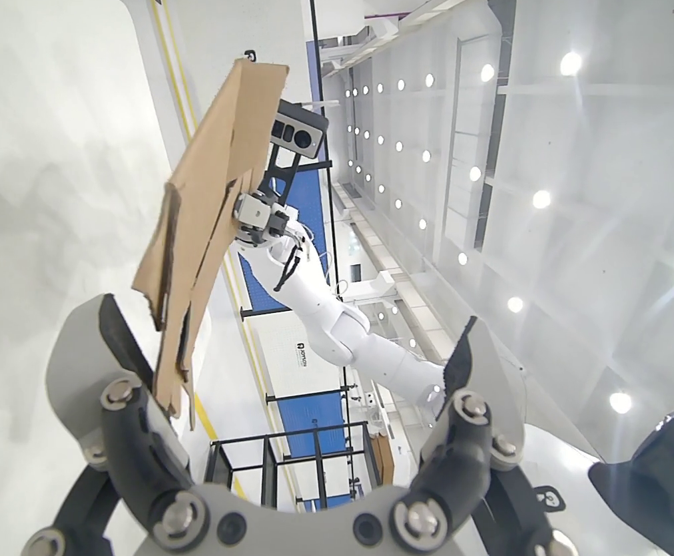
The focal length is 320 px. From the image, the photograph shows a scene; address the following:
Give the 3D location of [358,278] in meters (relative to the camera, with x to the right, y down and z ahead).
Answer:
(0.428, 0.006, 6.552)

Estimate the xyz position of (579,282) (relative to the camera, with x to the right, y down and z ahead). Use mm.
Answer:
(2421, 47, 3334)

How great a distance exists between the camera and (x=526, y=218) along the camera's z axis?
3.876m

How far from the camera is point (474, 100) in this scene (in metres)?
4.343

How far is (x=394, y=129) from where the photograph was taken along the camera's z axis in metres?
6.278

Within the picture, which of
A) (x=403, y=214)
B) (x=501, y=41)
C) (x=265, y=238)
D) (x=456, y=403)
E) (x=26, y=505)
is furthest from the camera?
(x=403, y=214)

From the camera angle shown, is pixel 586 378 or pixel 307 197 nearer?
pixel 307 197

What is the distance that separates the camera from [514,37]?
3.515 m

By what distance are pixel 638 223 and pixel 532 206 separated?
114.8cm

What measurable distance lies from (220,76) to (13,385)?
9.927ft

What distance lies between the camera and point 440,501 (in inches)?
2.46

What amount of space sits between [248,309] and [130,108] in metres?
3.332

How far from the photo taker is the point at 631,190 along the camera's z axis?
2.716 meters

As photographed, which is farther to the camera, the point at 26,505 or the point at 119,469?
the point at 26,505

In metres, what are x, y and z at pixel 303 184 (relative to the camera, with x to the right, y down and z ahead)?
(-0.307, -0.842, 2.946)

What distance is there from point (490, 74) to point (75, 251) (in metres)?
4.860

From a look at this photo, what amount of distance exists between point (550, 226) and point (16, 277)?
13.877ft

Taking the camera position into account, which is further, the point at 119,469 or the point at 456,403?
the point at 456,403

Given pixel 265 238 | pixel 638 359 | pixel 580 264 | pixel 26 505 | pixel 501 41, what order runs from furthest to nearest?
pixel 501 41 > pixel 580 264 > pixel 638 359 > pixel 265 238 > pixel 26 505

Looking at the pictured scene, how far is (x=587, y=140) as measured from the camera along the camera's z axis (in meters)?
3.018

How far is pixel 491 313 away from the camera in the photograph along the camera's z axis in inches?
185.64

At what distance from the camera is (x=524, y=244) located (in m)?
3.966

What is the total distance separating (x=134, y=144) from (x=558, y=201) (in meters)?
3.958
